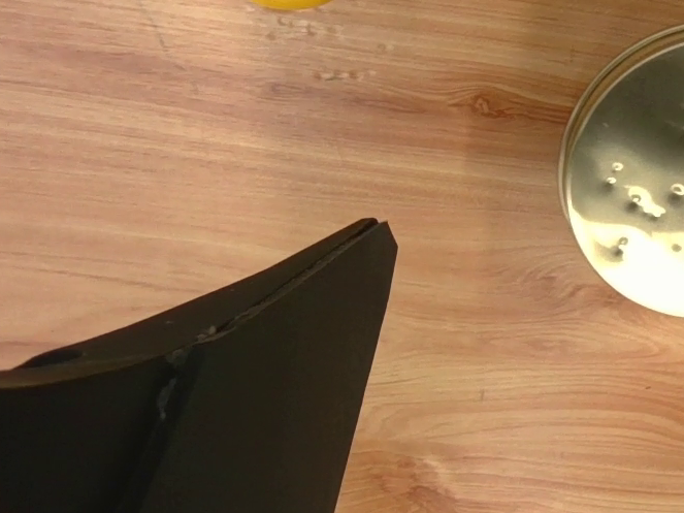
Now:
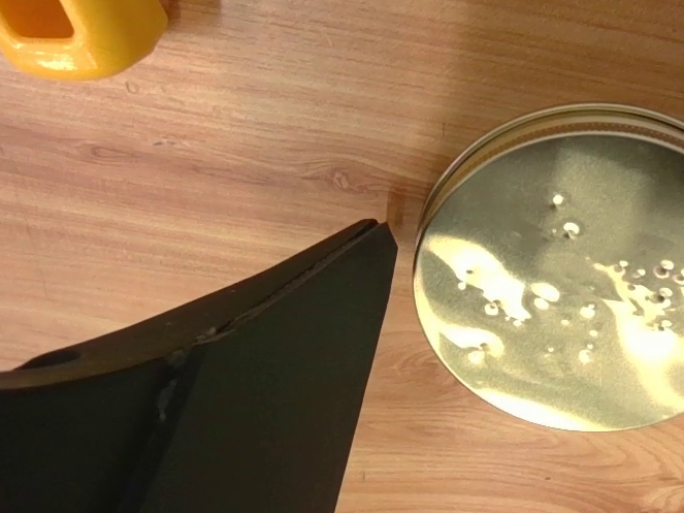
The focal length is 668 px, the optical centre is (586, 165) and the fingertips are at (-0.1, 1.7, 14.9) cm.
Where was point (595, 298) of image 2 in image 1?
out of view
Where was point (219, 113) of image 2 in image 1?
[383, 49]
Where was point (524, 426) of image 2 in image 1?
[630, 334]
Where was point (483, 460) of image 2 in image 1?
[590, 372]
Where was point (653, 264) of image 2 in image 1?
out of view
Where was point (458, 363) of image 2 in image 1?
[601, 260]
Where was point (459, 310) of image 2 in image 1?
[604, 209]
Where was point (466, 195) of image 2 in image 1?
[613, 101]
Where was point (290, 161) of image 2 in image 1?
[440, 90]
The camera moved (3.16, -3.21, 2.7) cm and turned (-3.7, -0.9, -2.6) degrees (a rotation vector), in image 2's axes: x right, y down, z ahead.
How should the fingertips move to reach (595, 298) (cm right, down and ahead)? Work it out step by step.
Same point in image 1: out of view, so can't triangulate
Estimated depth ≈ 14.5 cm
Right of the camera = (x − centre x) × depth ÷ focal length = (595 − 586) × 14.5 ÷ 668 = 0.2 cm
Down from the camera = (y − centre y) × depth ÷ focal length = (298 − 165) × 14.5 ÷ 668 = 2.9 cm
From the fingertips = (right, down, depth) − fingertips = (0.2, 2.9, 14.5) − (-0.1, 1.7, 14.9) = (0.3, 1.2, -0.4) cm
Would closing now pinch that exact spot? yes
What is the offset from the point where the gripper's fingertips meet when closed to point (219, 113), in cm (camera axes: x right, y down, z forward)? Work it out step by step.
Same point in image 1: (383, 49)
Lens distortion: small
Corrected for the turn = (383, 49) rotated by (3.7, 0.9, 2.6) degrees = (398, -4)
Disparity in x = 398 − 219 = 179 px
Pixels from centre = 398 − 586 = -188 px
Depth = (focal length × move right − pixels from centre × move ahead) ÷ disparity = (668 × 3.16 − (-188) × 2.7) ÷ 179 = (2110.88 − (-507.6)) ÷ 179 = 2618.48 ÷ 179 = 14.6 cm
Right of the camera = (x − centre x) × depth ÷ focal length = (219 − 586) × 14.6 ÷ 668 = -8.0 cm
Down from the camera = (y − centre y) × depth ÷ focal length = (113 − 165) × 14.6 ÷ 668 = -1.1 cm
From the fingertips = (right, down, depth) − fingertips = (-8.0, -1.1, 14.6) − (-0.1, 1.7, 14.9) = (-7.9, -2.8, -0.3) cm
Would closing now pinch that exact spot? no
